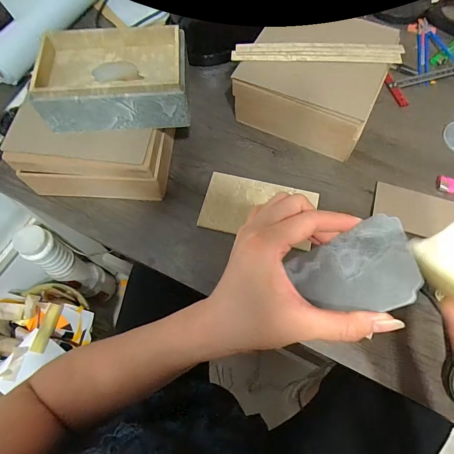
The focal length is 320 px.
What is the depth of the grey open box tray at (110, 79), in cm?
41.1
